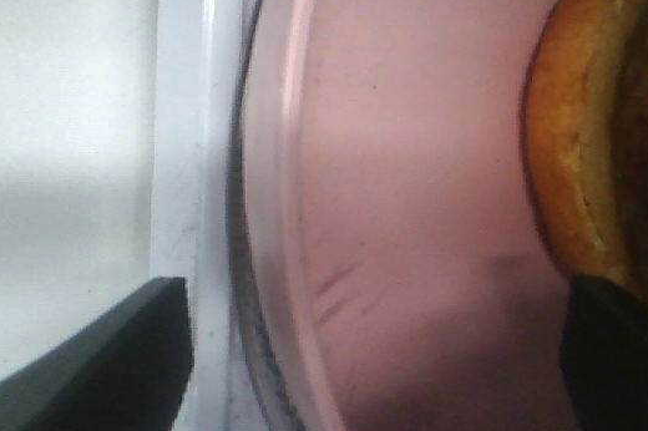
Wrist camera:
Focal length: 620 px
**Question:** Give the horizontal offset in the image from the fingertips to the pink plate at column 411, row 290. Measure in centimetres.
**Answer:** Right by 0.8 cm.

**Question:** What translation, sideways and vertical only, points the jaws at the burger, in centimetres?
**Answer:** Right by 6.2 cm, then up by 4.1 cm.

**Question:** Along the approach axis only, how far from the fingertips to the burger, in centimetres?
**Answer:** Around 5.1 cm.

**Question:** What is the remaining forward travel for the fingers to reach the pink plate, in centimetres?
**Answer:** Around 2.0 cm.

